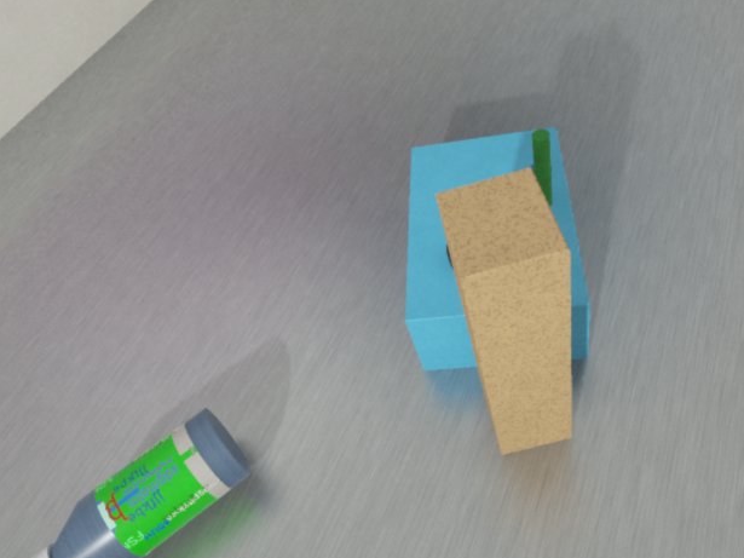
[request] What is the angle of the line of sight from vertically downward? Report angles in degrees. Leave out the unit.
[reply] 40
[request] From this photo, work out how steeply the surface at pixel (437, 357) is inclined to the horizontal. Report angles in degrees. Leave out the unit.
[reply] 90
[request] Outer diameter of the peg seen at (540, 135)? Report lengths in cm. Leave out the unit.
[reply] 1.1
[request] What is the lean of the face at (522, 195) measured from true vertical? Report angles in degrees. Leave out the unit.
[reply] 90
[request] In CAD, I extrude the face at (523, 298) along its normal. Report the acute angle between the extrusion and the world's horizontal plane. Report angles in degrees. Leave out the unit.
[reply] 0
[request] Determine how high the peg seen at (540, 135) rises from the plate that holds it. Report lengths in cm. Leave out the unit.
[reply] 6.1
